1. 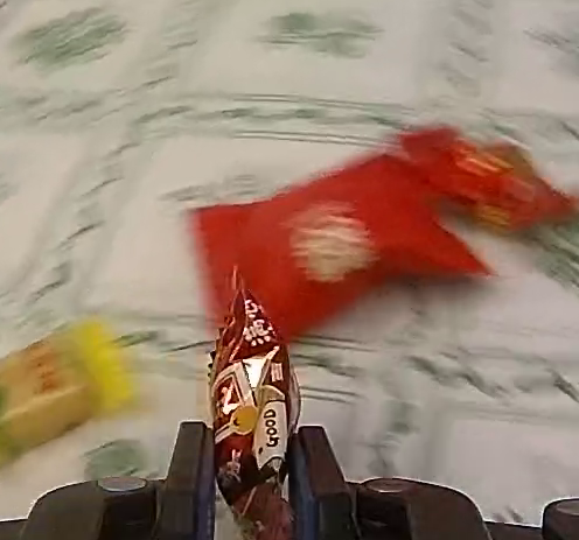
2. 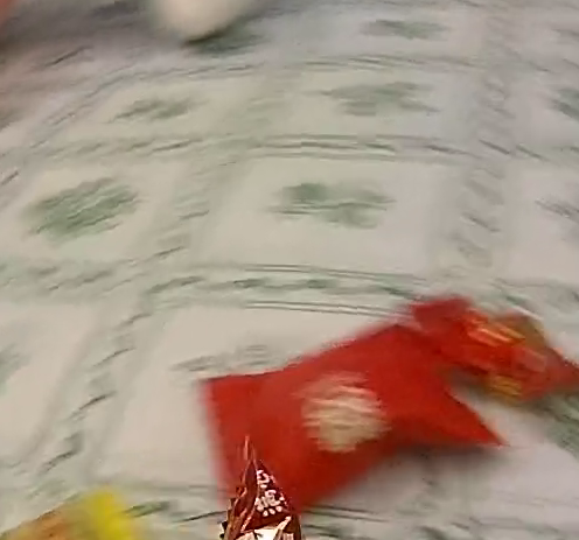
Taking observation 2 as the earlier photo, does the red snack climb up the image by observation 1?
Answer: yes
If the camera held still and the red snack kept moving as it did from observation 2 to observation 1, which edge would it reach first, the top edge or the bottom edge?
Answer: the top edge
